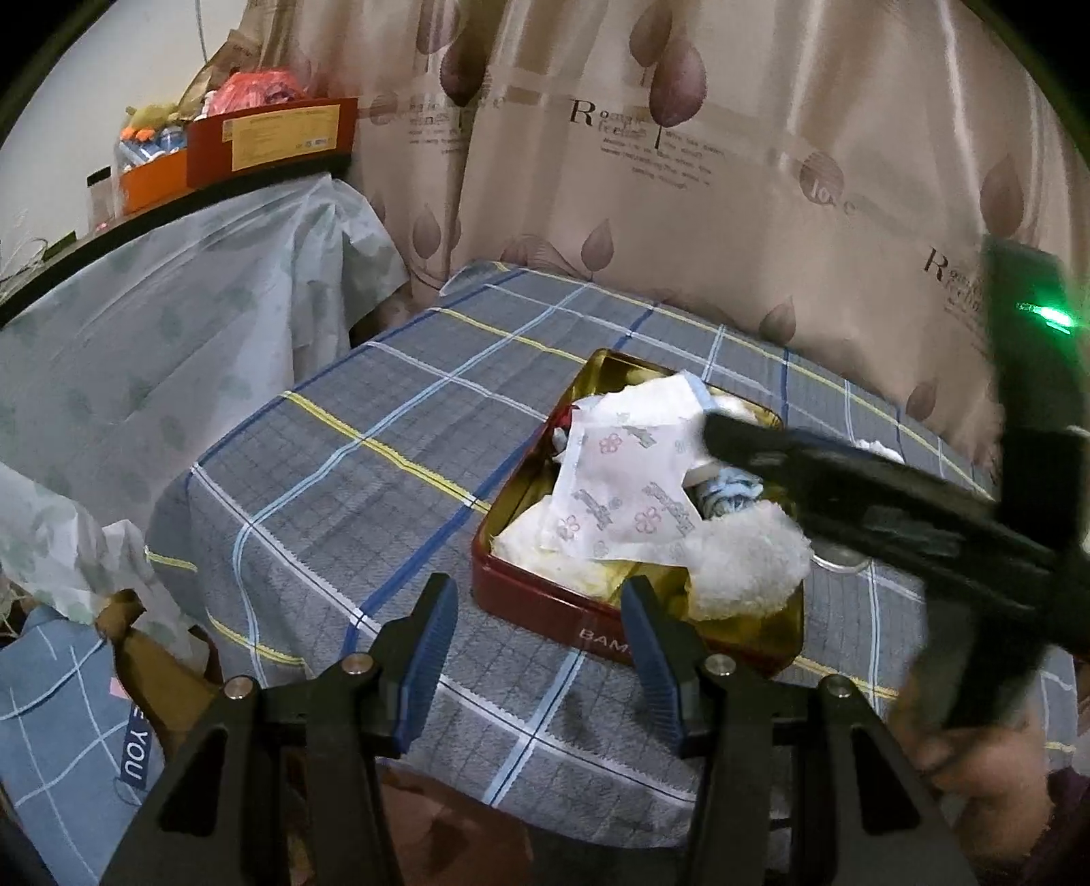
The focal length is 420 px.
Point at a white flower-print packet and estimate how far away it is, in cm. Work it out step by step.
Position in the image: (613, 491)
Edge pixels: (616, 559), (634, 424)
Size in the image = √((634 - 616)² + (559 - 424)²) = 136 px
True size ≈ 7.3 cm
Distance = focal length × true size / size in the image = 420 × 7.3 / 136 = 22.5 cm
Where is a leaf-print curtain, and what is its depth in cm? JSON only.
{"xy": [681, 170], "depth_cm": 41.2}
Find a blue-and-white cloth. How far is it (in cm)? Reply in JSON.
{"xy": [733, 493], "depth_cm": 25.1}
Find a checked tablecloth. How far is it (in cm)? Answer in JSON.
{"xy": [340, 477], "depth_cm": 26.6}
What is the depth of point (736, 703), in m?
0.062
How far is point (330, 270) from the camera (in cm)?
67.3
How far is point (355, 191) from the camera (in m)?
0.650
